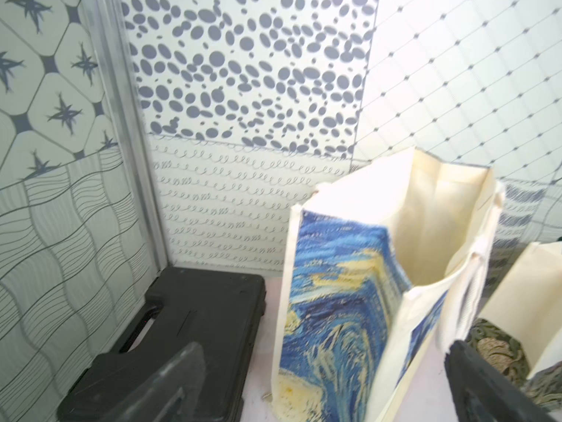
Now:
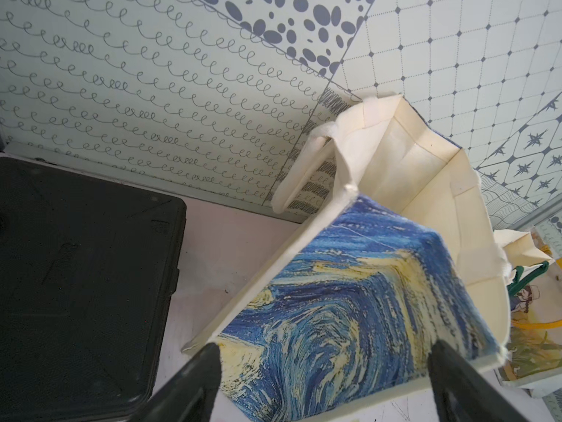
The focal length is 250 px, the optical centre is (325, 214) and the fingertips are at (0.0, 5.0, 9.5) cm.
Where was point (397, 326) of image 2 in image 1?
[381, 318]
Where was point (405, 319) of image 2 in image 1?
[383, 308]
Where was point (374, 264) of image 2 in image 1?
[356, 269]
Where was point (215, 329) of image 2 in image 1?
[273, 363]
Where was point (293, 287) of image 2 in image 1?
[308, 304]
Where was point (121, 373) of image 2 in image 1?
[212, 398]
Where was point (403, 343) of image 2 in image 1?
[385, 329]
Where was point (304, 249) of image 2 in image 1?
[295, 264]
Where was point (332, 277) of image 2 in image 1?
[333, 290]
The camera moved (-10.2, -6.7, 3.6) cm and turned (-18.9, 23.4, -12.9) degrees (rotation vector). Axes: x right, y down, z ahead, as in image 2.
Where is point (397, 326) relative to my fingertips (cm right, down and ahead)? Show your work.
Match in image 1: (381, 318)
Lens distortion: small
Corrected for the turn = (381, 318) rotated by (18.9, -23.4, 12.9) degrees = (263, 228)
Parallax in x = 263 - 397 = -134 px
Pixels from centre = 263 - 325 = -62 px
Depth = (focal length * move right - pixels from centre * move ahead) / parallax = (250 * (-10.2) - (-62) * 3.6) / (-134) = (-2550 - (-223.2)) / (-134) = -2326.8 / (-134) = 17.4 cm
Right of the camera: about 5.0 cm
Down from the camera: about 7.3 cm
From the fingertips = (right, down, depth) - fingertips = (5.0, 7.3, 17.4) - (0.0, 5.0, 9.5) = (5.0, 2.3, 7.9) cm
Between the fingers? no
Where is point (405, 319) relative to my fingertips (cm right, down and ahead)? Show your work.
Match in image 1: (383, 308)
Lens distortion: small
Corrected for the turn = (383, 308) rotated by (18.9, -23.4, 12.9) degrees = (267, 220)
Parallax in x = 267 - 405 = -138 px
Pixels from centre = 267 - 325 = -58 px
Depth = (focal length * move right - pixels from centre * move ahead) / parallax = (250 * (-10.2) - (-58) * 3.6) / (-138) = (-2550 - (-208.8)) / (-138) = -2341.2 / (-138) = 17.0 cm
Right of the camera: about 5.4 cm
Down from the camera: about 6.7 cm
From the fingertips = (right, down, depth) - fingertips = (5.4, 6.7, 17.0) - (0.0, 5.0, 9.5) = (5.4, 1.7, 7.5) cm
Between the fingers? no
